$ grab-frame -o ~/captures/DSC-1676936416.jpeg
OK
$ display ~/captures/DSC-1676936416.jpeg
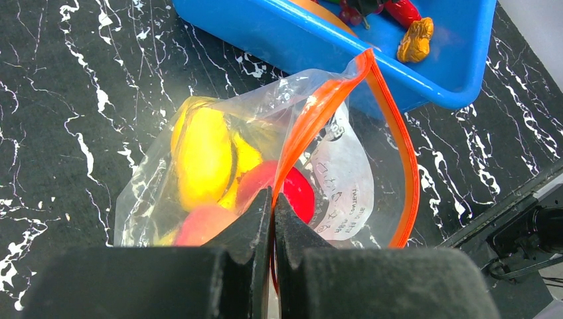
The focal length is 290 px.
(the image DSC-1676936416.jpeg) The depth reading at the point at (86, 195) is 30 centimetres.
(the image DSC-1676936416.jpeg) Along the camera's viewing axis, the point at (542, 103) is 50 centimetres out.
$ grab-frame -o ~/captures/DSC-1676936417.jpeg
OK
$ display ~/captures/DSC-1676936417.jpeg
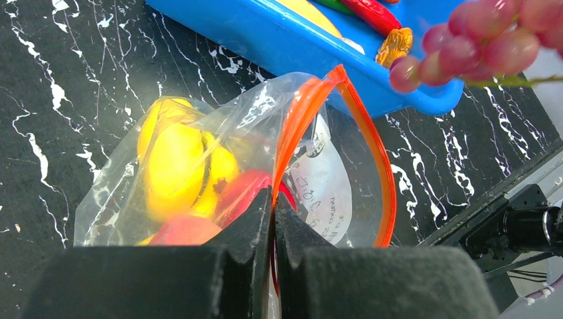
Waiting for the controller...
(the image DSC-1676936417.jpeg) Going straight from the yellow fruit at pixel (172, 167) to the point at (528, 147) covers 59 centimetres.
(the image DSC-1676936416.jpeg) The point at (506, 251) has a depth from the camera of 40 centimetres.
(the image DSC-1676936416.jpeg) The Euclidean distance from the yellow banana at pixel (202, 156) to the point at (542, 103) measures 60 centimetres.
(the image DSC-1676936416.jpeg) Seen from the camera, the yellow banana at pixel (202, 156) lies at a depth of 28 centimetres.
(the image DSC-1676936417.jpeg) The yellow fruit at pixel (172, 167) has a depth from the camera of 26 centimetres.
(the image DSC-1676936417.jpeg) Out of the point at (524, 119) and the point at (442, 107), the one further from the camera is the point at (524, 119).
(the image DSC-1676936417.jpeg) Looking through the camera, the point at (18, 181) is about 27 centimetres away.
